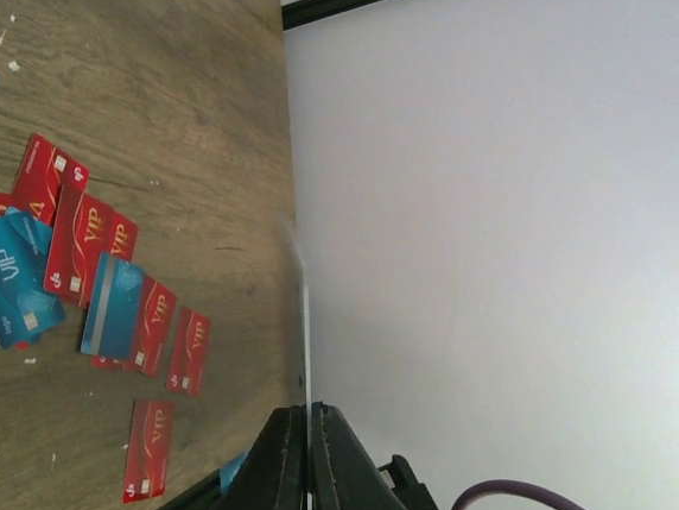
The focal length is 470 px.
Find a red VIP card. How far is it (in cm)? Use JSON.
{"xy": [145, 470], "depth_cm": 41.9}
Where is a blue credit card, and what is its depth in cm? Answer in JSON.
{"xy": [5, 247], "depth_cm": 31.6}
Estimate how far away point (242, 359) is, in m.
0.58
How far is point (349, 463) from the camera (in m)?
0.07
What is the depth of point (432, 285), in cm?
73.1
